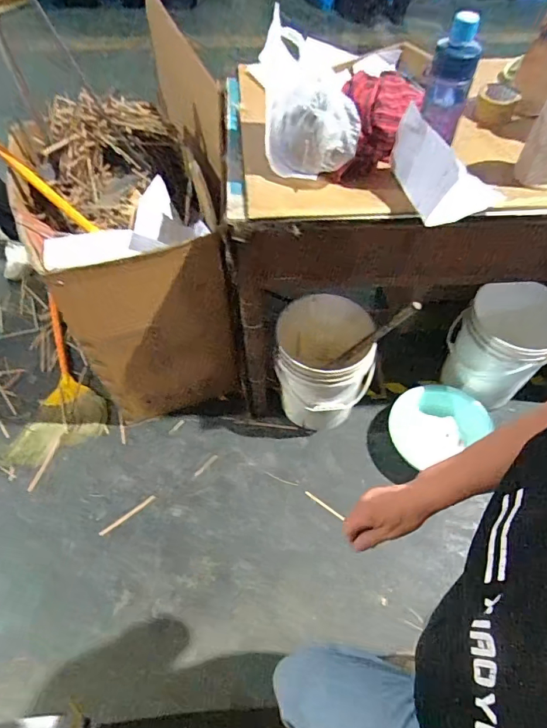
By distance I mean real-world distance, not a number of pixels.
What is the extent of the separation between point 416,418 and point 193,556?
93.8cm

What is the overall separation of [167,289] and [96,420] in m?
0.660

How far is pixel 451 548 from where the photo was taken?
4.380 ft

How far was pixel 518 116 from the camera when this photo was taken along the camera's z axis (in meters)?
1.378

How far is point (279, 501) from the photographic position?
1.459m

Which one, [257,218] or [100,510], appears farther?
[100,510]

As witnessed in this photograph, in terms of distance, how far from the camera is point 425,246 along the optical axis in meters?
1.126

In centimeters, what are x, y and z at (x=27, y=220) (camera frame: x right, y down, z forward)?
(-61.4, -34.4, 120.7)

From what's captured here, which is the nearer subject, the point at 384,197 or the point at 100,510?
the point at 384,197

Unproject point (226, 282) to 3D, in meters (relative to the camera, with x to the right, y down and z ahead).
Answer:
(-0.122, -0.203, 1.224)

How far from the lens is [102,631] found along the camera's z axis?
1.235m

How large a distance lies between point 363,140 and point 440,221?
10.40 inches

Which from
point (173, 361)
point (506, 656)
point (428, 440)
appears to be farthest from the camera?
point (428, 440)

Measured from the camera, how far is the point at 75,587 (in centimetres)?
130.8

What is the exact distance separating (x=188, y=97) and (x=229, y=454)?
3.535ft

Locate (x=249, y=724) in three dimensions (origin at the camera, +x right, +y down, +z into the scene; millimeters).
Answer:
(-68, 1011, 1109)

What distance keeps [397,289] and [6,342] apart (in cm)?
156.3

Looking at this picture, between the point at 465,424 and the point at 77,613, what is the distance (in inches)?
57.37

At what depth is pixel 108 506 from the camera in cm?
144.0

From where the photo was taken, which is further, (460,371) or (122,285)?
(460,371)

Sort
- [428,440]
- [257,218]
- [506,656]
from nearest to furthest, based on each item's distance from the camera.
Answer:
1. [506,656]
2. [257,218]
3. [428,440]

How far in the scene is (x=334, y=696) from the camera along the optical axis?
577 millimetres

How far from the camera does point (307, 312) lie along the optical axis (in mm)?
1739
